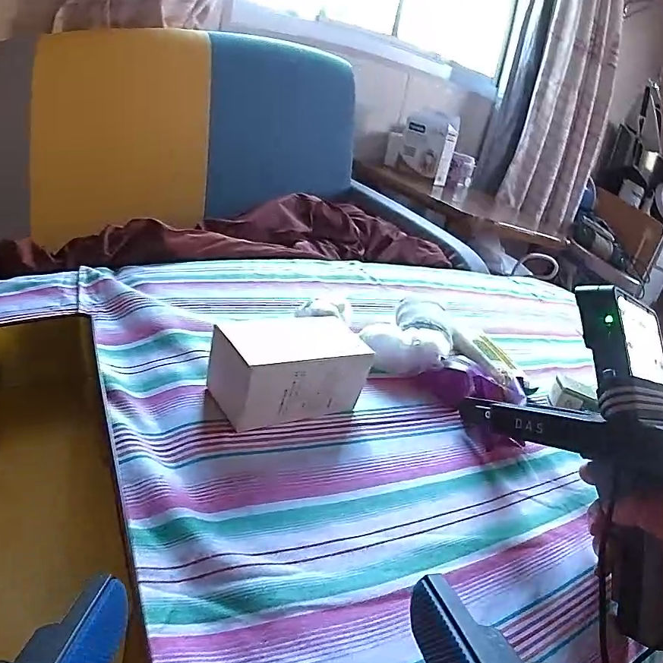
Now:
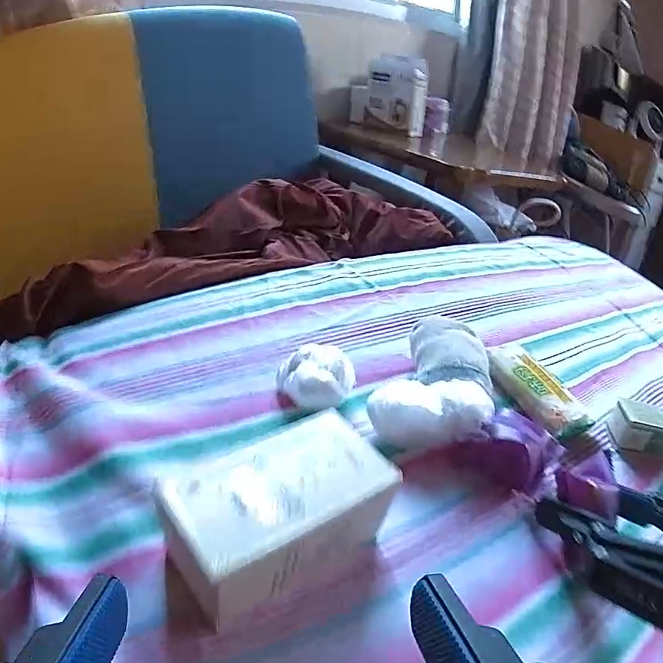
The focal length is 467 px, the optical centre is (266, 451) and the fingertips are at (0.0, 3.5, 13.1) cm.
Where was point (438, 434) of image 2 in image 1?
[406, 361]
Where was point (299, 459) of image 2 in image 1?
[310, 331]
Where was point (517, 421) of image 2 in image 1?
[467, 363]
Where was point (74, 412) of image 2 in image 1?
[144, 307]
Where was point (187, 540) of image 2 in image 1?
[230, 341]
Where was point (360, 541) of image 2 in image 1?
[342, 407]
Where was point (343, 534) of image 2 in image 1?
[332, 387]
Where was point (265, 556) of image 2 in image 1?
[281, 363]
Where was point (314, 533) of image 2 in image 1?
[315, 367]
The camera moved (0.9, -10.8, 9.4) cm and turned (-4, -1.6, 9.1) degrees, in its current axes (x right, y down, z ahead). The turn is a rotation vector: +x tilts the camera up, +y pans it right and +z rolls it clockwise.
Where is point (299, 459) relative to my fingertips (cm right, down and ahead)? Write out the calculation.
In image 1: (310, 331)
Lens distortion: small
Without the rotation = (310, 331) rotated by (4, 1.6, -9.1) degrees = (302, 289)
Shift in y = 289 - 459 = -170 px
Pixels from centre = 289 - 451 = -162 px
Depth = (focal length * move down - pixels from centre * move ahead) / shift = (467 * (-10.8) - (-162) * 9.4) / (-170) = (-5043.6 - (-1522.8)) / (-170) = -3520.8 / (-170) = 20.7 cm
Right of the camera = (x - centre x) * depth / focal length = (299 - 266) * 20.7 / 467 = 1.5 cm
Down from the camera = (y - centre y) * depth / focal length = (459 - 451) * 20.7 / 467 = 0.4 cm
From the fingertips = (right, down, depth) - fingertips = (1.5, 0.4, 20.7) - (0.0, 3.5, 13.1) = (1.5, -3.1, 7.6) cm
If I closed now, would that point be between the fingertips? no
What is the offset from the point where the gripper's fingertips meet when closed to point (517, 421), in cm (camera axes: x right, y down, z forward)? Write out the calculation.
In image 1: (467, 363)
Lens distortion: too large to triangulate
Estimated depth: about 25.8 cm
Right of the camera: about 15.4 cm
Down from the camera: about -1.8 cm
From the fingertips = (right, down, depth) - fingertips = (15.4, -1.8, 25.8) - (0.0, 3.5, 13.1) = (15.4, -5.3, 12.7) cm
If I closed now, would that point be between the fingertips? no
